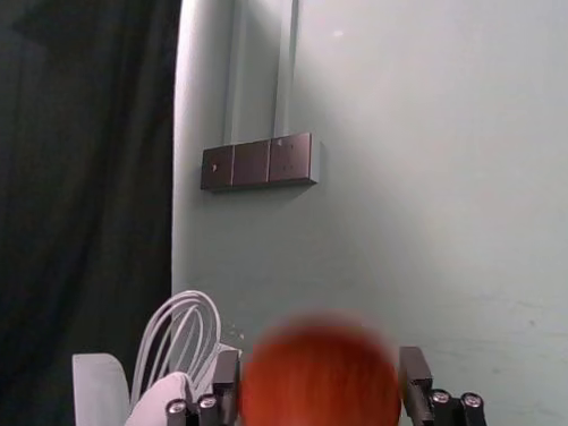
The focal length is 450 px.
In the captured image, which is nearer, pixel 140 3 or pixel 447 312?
pixel 447 312

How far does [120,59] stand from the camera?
0.937 m

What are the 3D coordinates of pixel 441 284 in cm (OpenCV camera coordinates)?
(24.1, 11.0, 68.1)

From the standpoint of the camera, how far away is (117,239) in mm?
889

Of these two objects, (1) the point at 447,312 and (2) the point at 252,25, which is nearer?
(1) the point at 447,312

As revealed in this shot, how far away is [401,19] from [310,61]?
0.622 ft

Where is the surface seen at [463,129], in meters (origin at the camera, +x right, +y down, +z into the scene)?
(0.283, -0.132, 0.696)

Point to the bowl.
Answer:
(320, 389)

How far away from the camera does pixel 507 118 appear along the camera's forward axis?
26.11 inches

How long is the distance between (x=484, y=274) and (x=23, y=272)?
75.5 centimetres

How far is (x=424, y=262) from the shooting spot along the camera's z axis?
0.699 meters

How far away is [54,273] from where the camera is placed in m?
0.817

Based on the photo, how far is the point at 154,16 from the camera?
3.302 feet

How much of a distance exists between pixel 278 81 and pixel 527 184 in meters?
0.509

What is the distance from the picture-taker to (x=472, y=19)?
28.05 inches

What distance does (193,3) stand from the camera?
1.069m

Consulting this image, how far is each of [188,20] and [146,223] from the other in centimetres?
51.0

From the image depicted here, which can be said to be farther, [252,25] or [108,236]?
[252,25]
